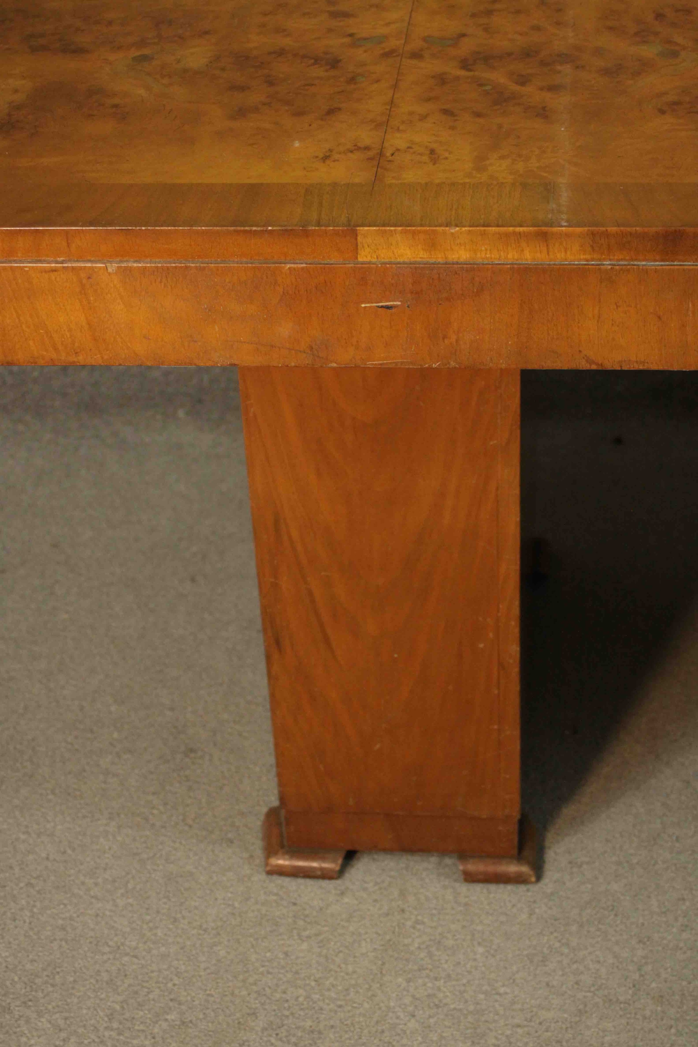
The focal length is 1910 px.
> Verify: the spot at pixel (585, 624) has smaller depth from the camera than the pedestal leg near (390, 605). Reply YES or NO.
NO
> Please report the distance between the lens and the curved foot block near (295, 858).
211 cm
> How far into the scene is the spot at pixel (107, 772), counting from the camera?
227 cm
> So how far is the pedestal leg near (390, 605) from the curved foot block near (295, 858)?
33 cm
> Could you check if the spot at pixel (333, 830) is closer to the camera than 300 cm? Reply YES or NO.
YES
> Can you tell how far the spot at pixel (74, 200) is from the camera?
162 cm
